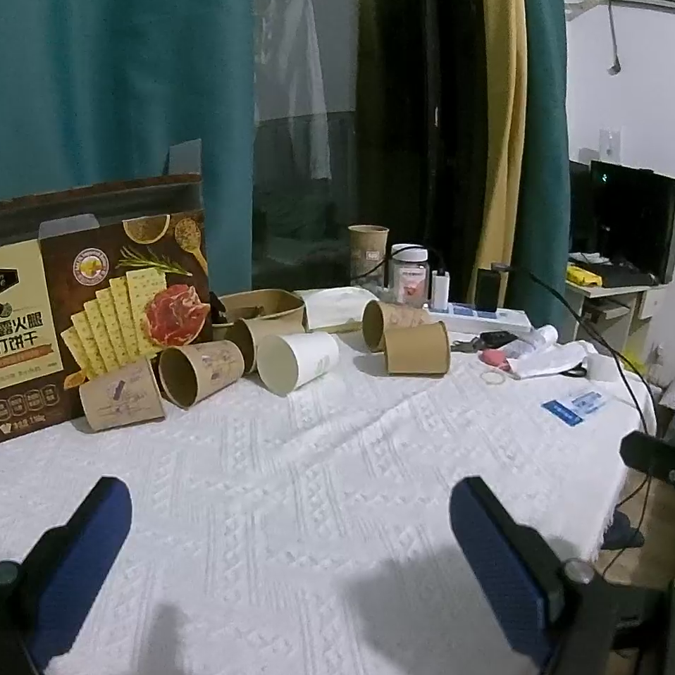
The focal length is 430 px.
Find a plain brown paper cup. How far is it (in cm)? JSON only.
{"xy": [194, 372], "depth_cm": 50.2}
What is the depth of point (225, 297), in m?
0.672
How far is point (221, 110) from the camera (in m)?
0.512
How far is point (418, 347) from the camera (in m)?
0.532
